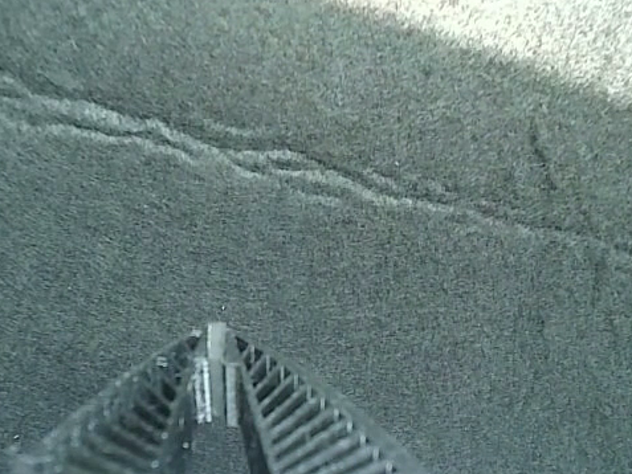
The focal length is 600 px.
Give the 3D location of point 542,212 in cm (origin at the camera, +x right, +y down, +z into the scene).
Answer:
(8.1, -0.9, 22.2)

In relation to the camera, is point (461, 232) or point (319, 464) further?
point (461, 232)

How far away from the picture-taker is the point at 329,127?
0.201 m

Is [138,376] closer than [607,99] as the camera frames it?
Yes

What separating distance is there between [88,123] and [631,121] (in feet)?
0.606

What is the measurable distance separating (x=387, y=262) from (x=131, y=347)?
0.094m

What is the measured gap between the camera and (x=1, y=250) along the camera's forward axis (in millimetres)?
192

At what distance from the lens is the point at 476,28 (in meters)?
0.203

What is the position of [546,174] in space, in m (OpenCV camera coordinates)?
(0.081, -0.022, 0.219)

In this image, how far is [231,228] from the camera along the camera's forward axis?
0.660ft

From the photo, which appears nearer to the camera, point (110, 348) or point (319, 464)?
point (319, 464)

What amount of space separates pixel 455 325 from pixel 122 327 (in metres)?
0.119

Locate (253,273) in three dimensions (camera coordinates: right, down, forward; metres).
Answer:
(-0.021, 0.012, 0.205)

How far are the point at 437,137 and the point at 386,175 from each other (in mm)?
21

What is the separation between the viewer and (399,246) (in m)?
0.213

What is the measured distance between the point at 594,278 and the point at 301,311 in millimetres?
110

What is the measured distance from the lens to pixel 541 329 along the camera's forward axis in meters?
0.230

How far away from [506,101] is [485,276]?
61 millimetres

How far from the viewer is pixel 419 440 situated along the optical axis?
9.01 inches

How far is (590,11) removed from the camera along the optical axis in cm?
20.8

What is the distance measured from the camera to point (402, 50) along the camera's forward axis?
0.657 ft
